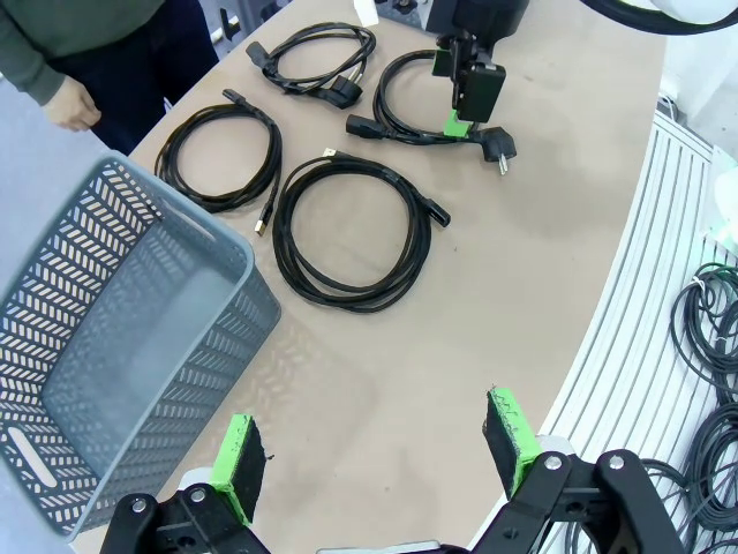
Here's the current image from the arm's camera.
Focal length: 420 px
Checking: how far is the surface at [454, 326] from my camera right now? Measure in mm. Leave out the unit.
397
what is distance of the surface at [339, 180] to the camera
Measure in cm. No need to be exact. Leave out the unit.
45
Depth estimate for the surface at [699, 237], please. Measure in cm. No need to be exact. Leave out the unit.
56
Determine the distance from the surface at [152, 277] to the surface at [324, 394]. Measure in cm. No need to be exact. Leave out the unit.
24
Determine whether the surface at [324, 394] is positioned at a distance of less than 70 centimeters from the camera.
Yes
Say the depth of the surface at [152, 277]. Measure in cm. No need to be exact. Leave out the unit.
43
